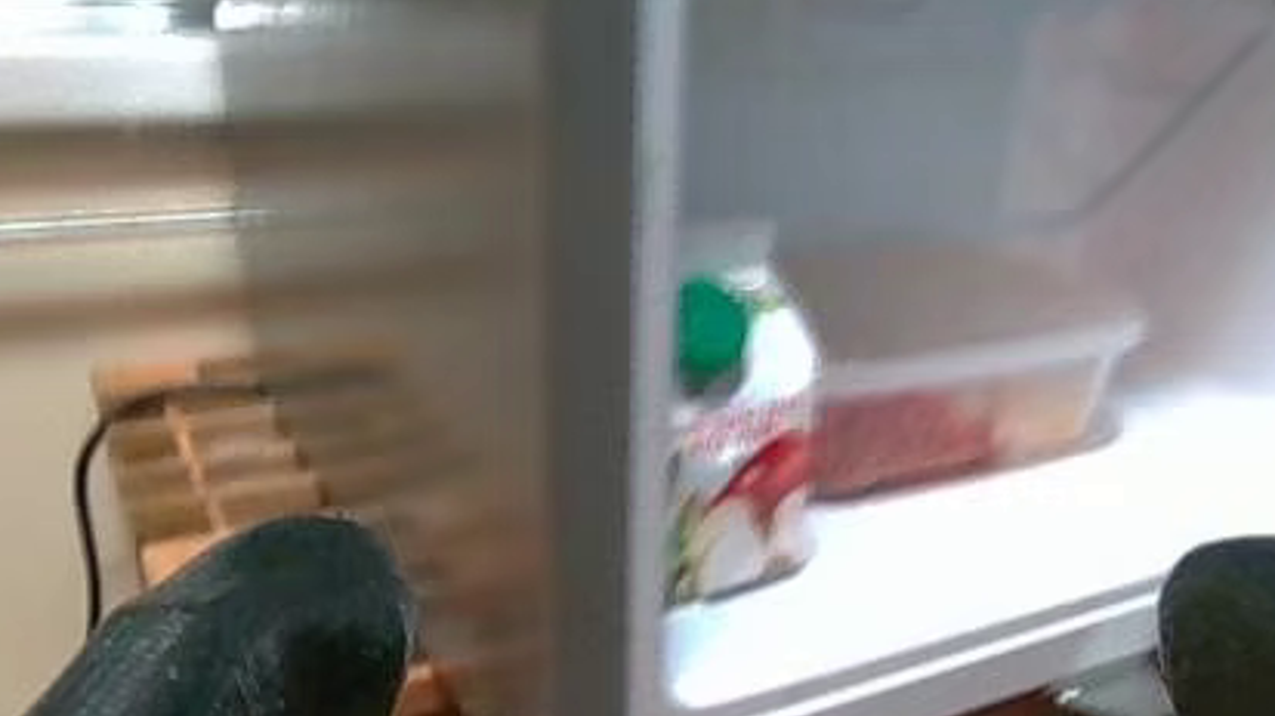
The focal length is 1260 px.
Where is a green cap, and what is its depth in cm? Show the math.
Pixel: (717, 319)
Edges: (711, 385), (716, 283)
Span in the image = sqrt((716 - 711)**2 + (385 - 283)**2) = 102 px
True span ~ 2.9 cm
Distance = focal length * true span / span in the image = 1260 * 2.9 / 102 = 35.8 cm
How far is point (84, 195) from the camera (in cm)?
60.5
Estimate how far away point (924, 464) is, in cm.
46.9
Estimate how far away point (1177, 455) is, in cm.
52.7
